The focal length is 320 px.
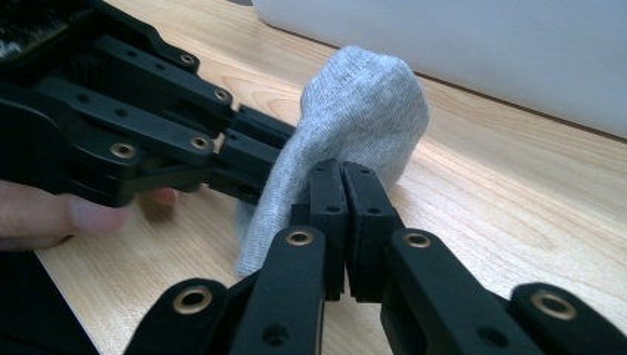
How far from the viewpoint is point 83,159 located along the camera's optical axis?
3.44 inches

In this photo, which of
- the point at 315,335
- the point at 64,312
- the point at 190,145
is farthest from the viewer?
the point at 64,312

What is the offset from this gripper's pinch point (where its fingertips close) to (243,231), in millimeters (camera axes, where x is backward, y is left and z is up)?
(-26, 39, -17)

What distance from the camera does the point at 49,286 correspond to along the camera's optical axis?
0.138 m

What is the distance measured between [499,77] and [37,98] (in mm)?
182

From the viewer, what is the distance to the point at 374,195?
0.077 metres

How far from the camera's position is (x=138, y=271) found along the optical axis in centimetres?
13.7

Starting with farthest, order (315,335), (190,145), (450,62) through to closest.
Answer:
(450,62) → (190,145) → (315,335)

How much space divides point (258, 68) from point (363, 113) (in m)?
0.151

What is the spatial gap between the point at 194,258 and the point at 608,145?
0.625ft

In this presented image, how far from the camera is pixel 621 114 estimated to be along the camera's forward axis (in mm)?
135

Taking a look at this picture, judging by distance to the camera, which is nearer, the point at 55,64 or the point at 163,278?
the point at 55,64

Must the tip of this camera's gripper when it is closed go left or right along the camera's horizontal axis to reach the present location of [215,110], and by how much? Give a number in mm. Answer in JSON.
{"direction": "left", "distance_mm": 45}

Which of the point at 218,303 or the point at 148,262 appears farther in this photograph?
the point at 148,262

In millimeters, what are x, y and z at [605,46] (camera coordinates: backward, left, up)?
(-121, -111, 50)

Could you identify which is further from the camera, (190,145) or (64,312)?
(64,312)

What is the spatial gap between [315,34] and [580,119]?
0.159 m

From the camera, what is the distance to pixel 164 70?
116 millimetres

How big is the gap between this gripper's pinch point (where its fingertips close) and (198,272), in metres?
0.068

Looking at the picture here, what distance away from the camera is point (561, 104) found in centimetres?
14.8

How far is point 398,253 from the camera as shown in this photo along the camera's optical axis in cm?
6.4

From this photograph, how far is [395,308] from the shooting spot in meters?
0.068

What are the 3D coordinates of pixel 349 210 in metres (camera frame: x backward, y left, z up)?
(-0.078, -0.009, -0.008)

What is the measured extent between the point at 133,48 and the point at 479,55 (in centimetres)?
15.4

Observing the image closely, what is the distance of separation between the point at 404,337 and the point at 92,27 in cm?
14.3

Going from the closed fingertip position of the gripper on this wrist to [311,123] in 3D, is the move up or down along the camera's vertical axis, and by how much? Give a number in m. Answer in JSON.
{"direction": "up", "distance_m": 0.021}

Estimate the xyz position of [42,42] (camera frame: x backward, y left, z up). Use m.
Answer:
(-0.096, 0.081, 0.041)
